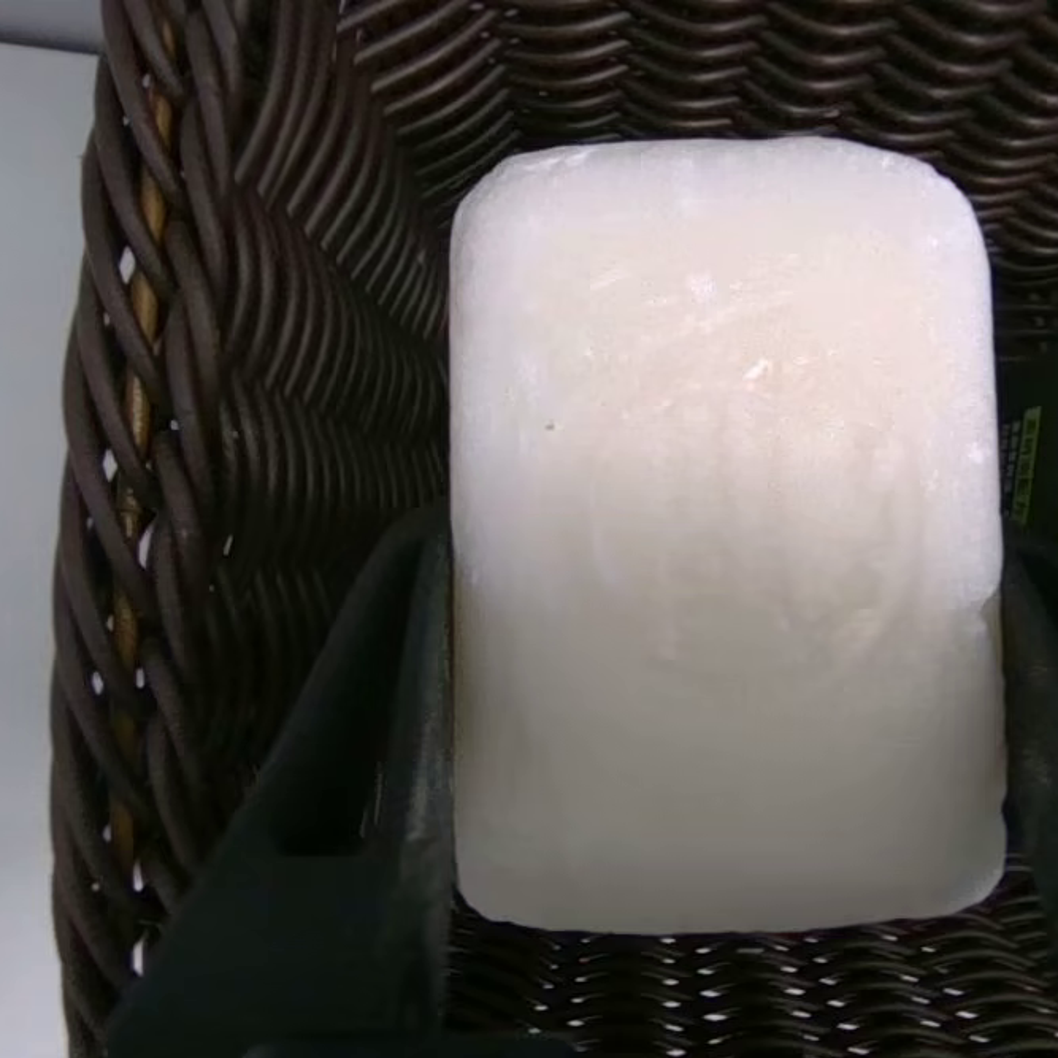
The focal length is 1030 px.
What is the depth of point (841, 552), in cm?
11.2
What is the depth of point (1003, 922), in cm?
20.2
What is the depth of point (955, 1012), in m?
0.177
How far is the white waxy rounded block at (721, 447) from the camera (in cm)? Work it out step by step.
Physical span ≈ 8.9 cm
Opposite edges: (715, 142), (732, 930)
Span in the image = √((732 - 715)² + (930 - 142)²) = 788 px
Depth = focal length · physical span / span in the image = 1030 · 8.9 / 788 = 11.6 cm
